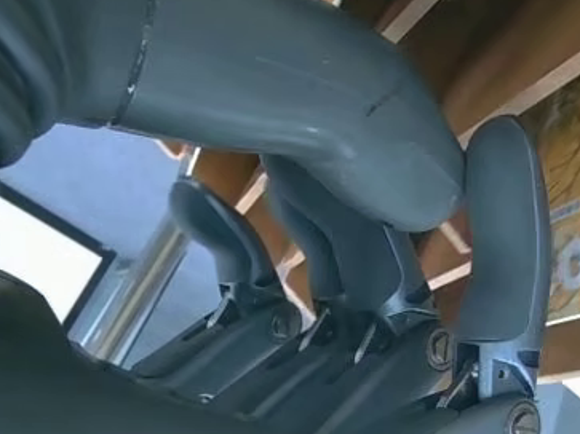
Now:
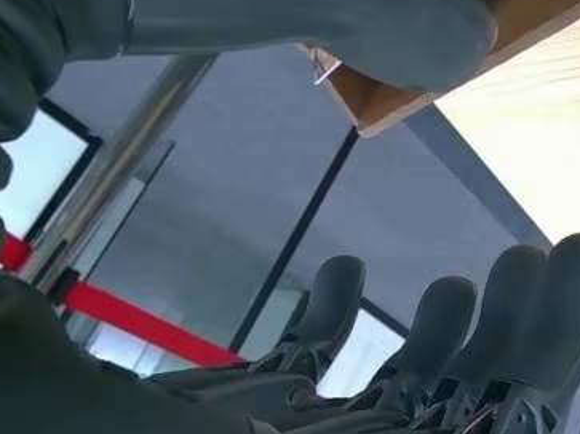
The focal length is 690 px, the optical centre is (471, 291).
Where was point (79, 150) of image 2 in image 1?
[95, 263]
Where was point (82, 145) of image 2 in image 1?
[97, 259]
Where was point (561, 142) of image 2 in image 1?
hidden
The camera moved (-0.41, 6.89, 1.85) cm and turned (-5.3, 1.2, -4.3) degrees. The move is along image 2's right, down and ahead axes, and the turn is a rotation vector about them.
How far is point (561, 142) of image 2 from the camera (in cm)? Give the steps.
Same point in image 1: hidden, so can't triangulate
Depth by eye ≈ 45.1 cm
